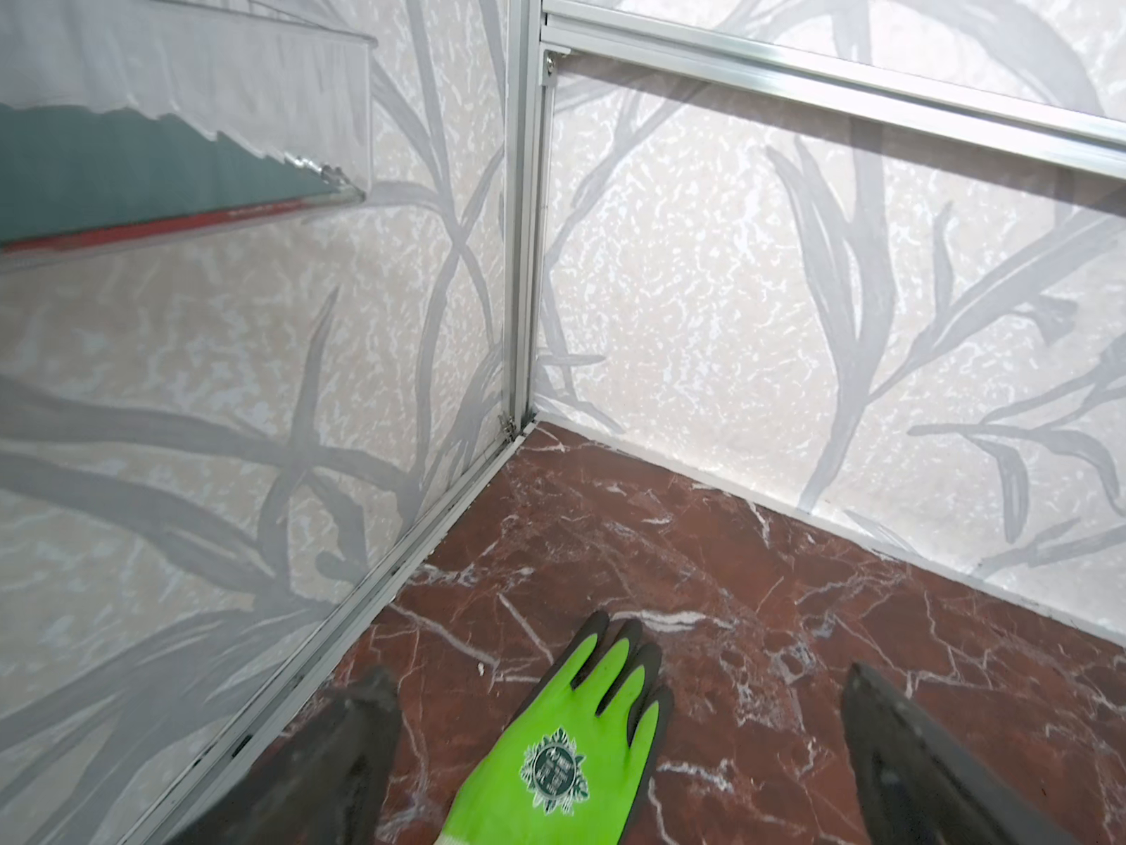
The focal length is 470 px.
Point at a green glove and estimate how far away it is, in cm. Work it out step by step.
Location: (559, 781)
Edge pixels: (514, 717), (637, 806)
Size in the image = √((637 − 514)² + (806 − 717)²) = 152 px
Real size ≈ 9.7 cm
Distance from the camera = focal length × real size ÷ size in the image = 470 × 9.7 ÷ 152 = 30.0 cm
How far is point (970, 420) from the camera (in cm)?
48.2
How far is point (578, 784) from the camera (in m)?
0.312
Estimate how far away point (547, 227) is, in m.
0.526
